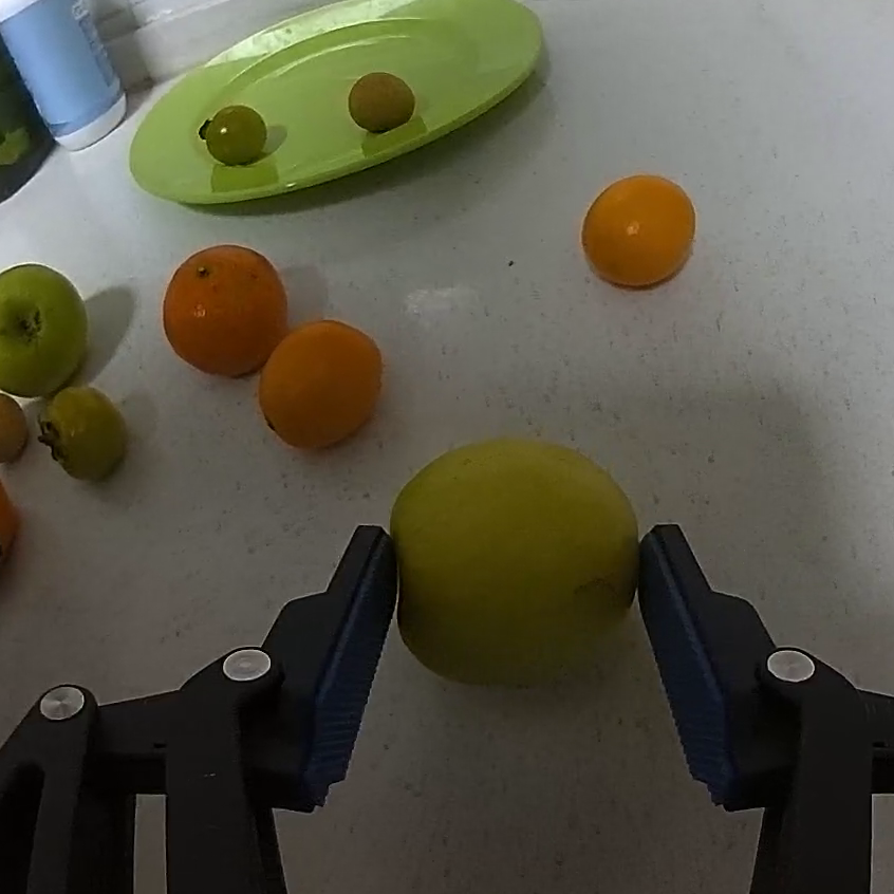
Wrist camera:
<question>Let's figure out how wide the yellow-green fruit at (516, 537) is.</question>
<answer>around 42 mm</answer>
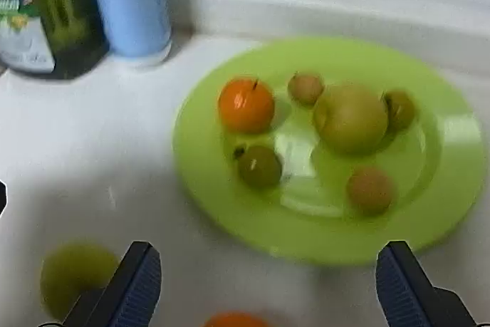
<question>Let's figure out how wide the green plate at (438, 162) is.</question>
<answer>around 215 mm</answer>
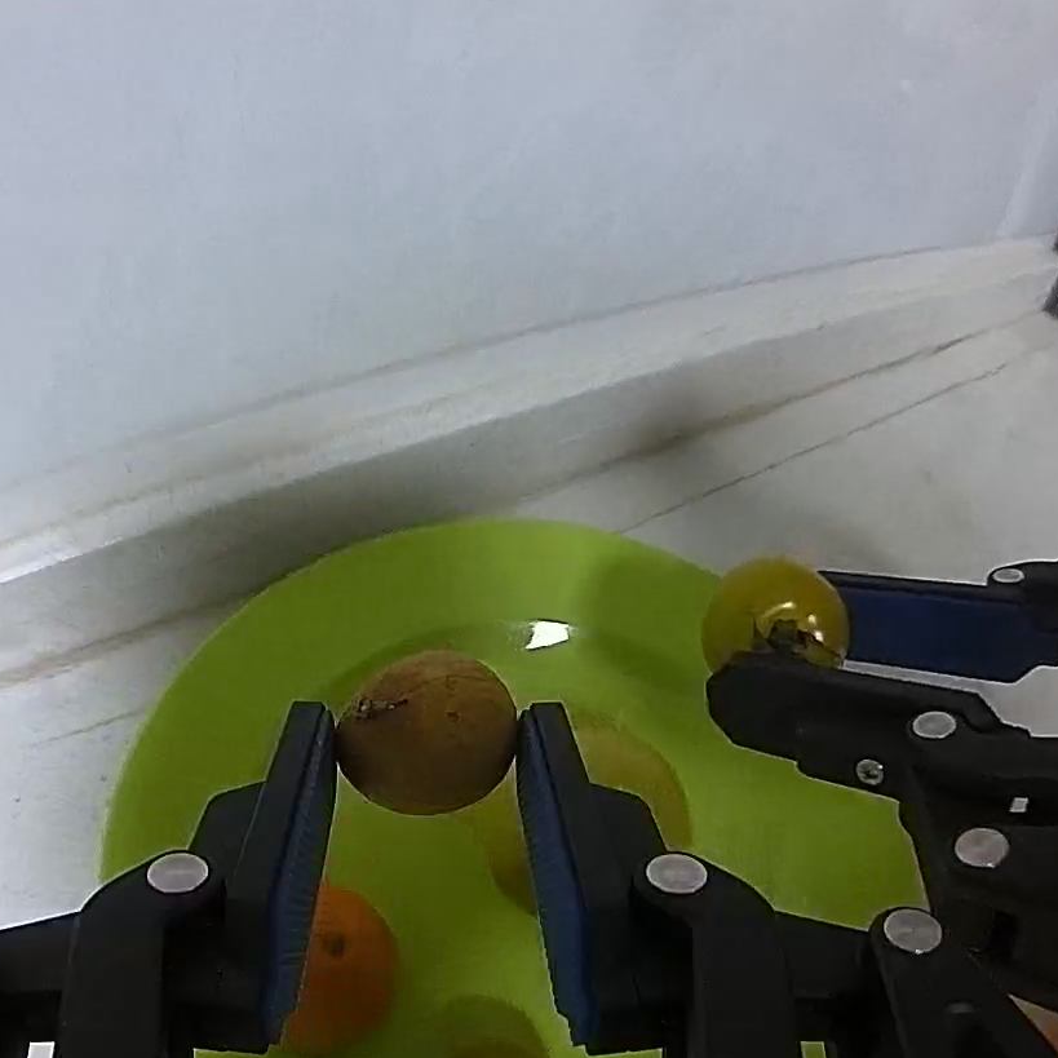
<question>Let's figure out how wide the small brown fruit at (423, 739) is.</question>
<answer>around 27 mm</answer>
